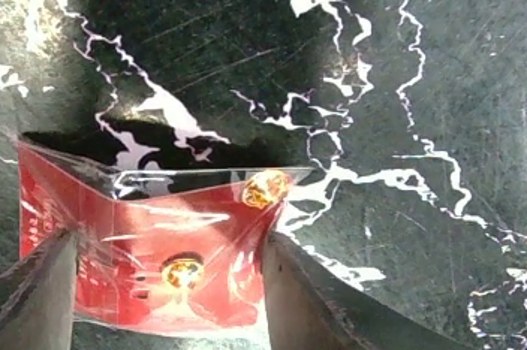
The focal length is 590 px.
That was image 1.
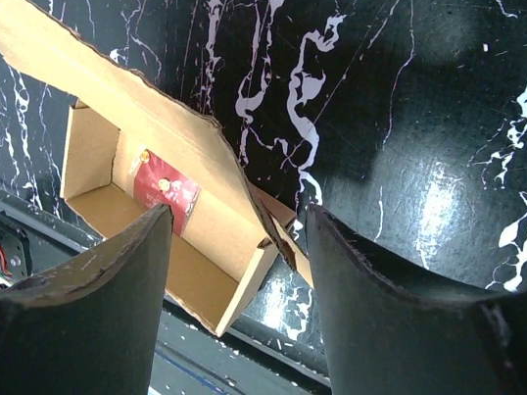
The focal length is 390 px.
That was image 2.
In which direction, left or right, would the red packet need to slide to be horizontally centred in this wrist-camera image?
Right.
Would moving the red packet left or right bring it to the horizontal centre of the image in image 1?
Right.
